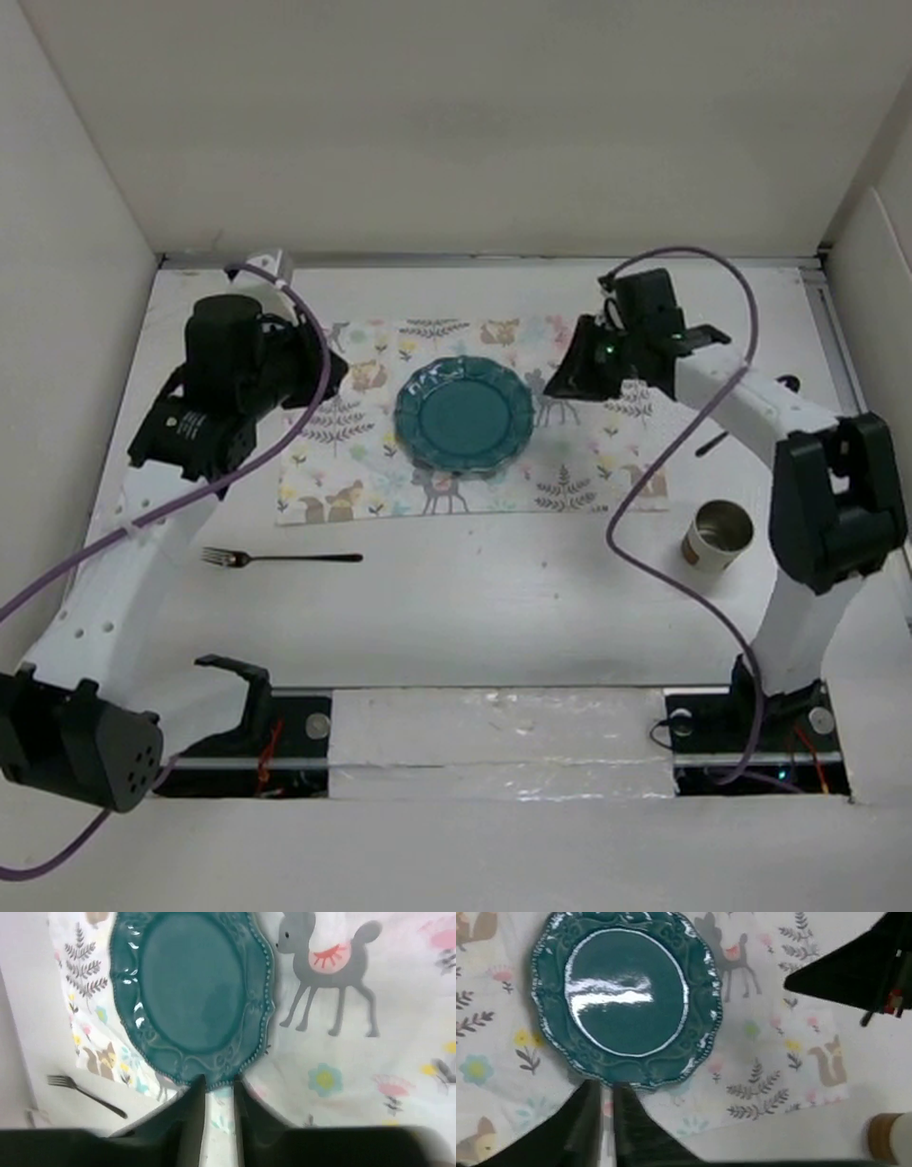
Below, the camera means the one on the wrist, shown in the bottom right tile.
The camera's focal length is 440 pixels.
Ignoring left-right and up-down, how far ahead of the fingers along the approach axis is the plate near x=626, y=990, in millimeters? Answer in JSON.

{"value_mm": 235}

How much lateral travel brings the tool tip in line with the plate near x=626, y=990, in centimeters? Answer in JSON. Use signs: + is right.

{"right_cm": 1.2}

